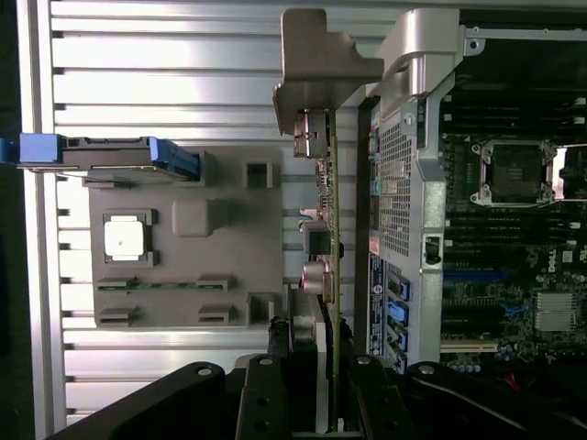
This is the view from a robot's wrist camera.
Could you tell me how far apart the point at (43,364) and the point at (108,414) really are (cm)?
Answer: 45
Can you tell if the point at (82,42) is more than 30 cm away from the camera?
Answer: yes
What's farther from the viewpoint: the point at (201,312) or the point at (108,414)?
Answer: point at (201,312)
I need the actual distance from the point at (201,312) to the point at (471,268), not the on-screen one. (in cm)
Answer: 31
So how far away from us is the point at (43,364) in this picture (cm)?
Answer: 42
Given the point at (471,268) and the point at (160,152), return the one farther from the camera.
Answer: point at (471,268)
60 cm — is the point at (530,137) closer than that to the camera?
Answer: yes
